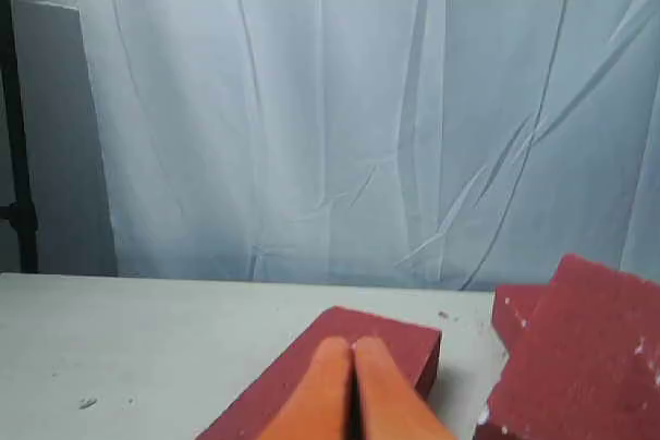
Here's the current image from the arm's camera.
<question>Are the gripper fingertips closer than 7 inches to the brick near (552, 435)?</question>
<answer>no</answer>
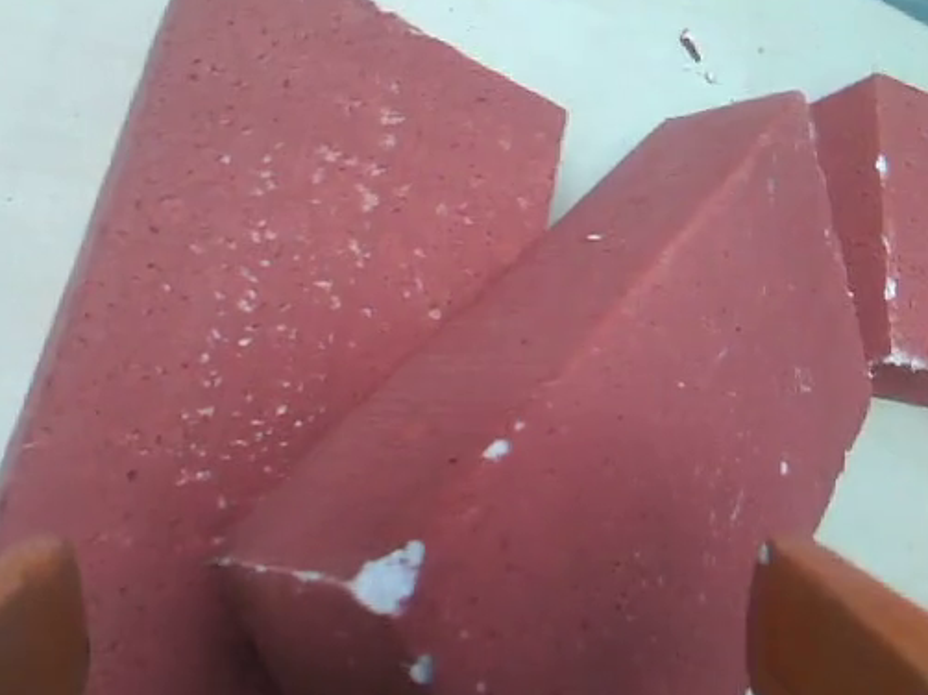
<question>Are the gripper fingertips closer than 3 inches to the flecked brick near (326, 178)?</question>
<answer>no</answer>
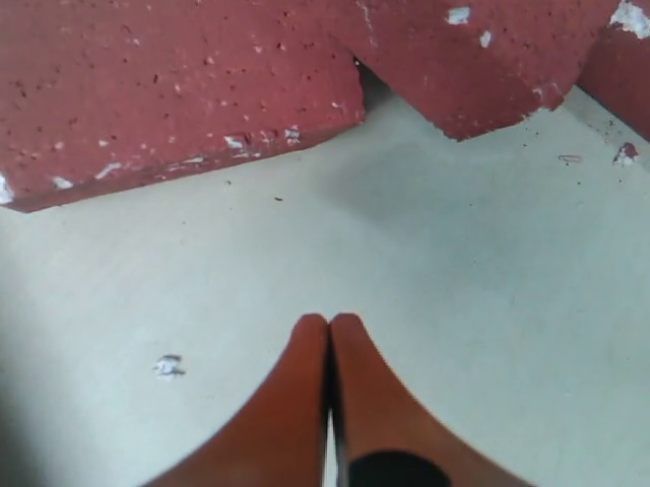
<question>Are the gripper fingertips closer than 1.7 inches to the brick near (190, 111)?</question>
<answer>no</answer>
